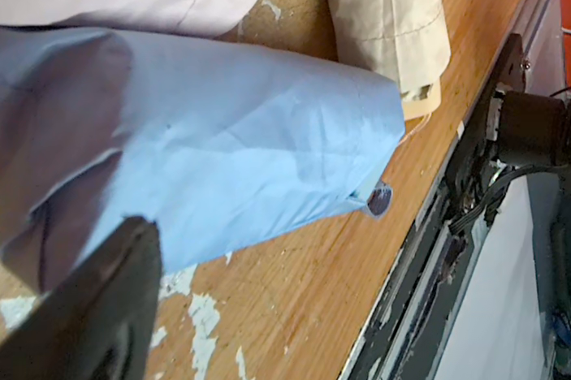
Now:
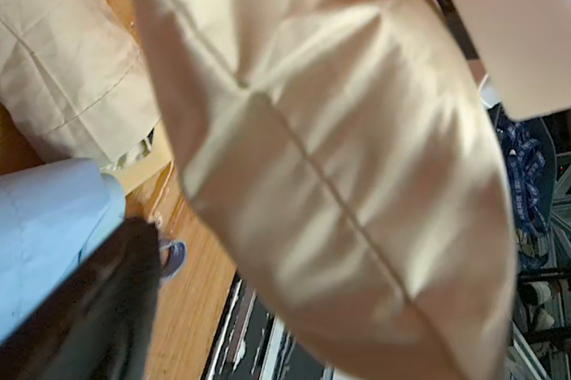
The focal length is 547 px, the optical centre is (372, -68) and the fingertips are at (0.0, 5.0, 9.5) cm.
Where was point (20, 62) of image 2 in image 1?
out of view
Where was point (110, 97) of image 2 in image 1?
[423, 33]
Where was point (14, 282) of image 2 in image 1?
[346, 168]
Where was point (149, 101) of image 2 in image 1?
[442, 52]
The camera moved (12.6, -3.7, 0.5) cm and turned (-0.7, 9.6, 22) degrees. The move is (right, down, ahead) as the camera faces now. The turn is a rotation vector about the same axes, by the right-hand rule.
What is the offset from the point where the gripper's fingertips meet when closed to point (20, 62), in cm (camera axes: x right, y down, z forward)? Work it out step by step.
In image 1: out of view, so can't triangulate
Depth ≈ 25.3 cm
Right of the camera ≈ -16.3 cm
Down from the camera ≈ 5.7 cm
Offset = (right, down, depth) − fingertips = (-16.3, 5.7, 25.3) − (0.0, 5.0, 9.5) = (-16.3, 0.7, 15.8) cm
Between the fingers? no
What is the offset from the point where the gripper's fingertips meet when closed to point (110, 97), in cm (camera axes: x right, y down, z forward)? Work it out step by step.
In image 1: (423, 33)
Lens distortion: small
Corrected for the turn = (423, 33) rotated by (0.7, -9.6, -22) degrees = (366, 17)
Disparity in x = 366 − 110 = 256 px
Pixels from centre = 366 − 372 = -6 px
Depth = (focal length × move right − pixels from centre × move ahead) ÷ disparity = (547 × 12.6 − (-6) × 0.5) ÷ 256 = (6892.2 − (-3)) ÷ 256 = 6895.2 ÷ 256 = 26.9 cm
Right of the camera ≈ -12.9 cm
Down from the camera ≈ 7.7 cm
Offset = (right, down, depth) − fingertips = (-12.9, 7.7, 26.9) − (0.0, 5.0, 9.5) = (-12.9, 2.7, 17.4) cm
Between the fingers? no
